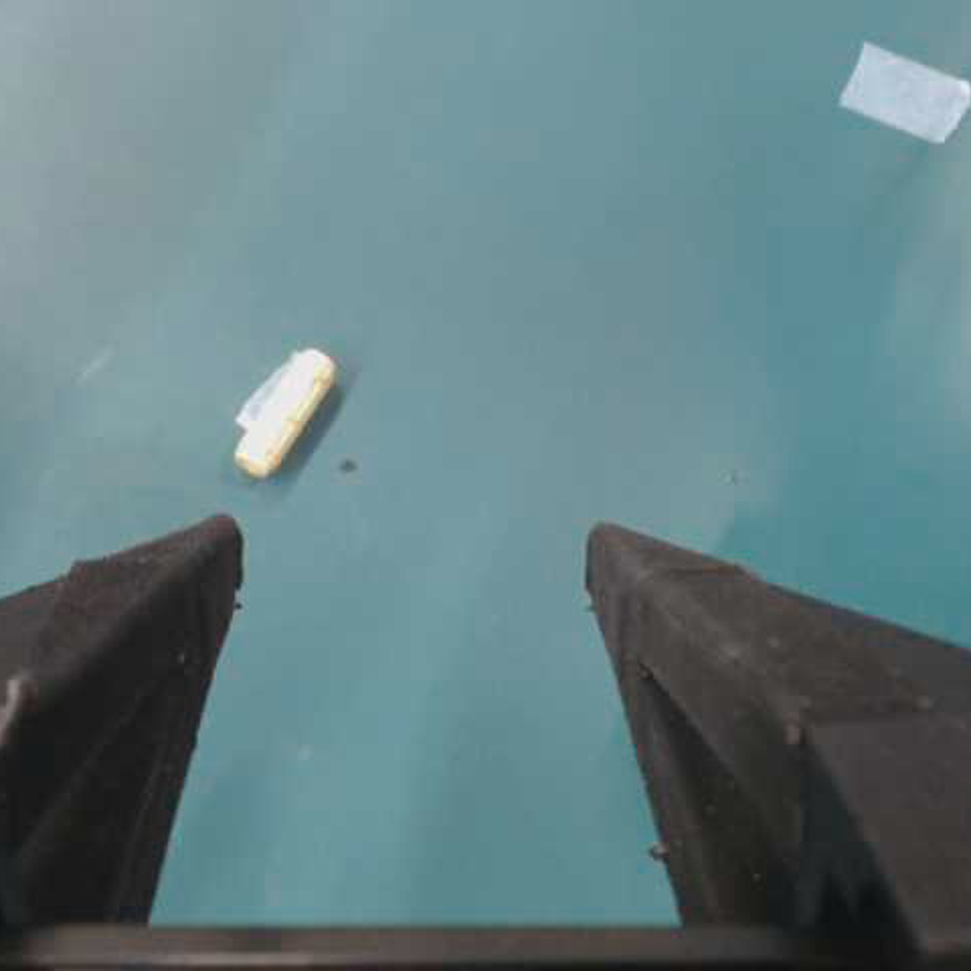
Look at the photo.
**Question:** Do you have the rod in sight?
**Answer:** Yep

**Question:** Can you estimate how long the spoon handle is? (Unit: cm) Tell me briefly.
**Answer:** I don't see any spoon handle in this image.

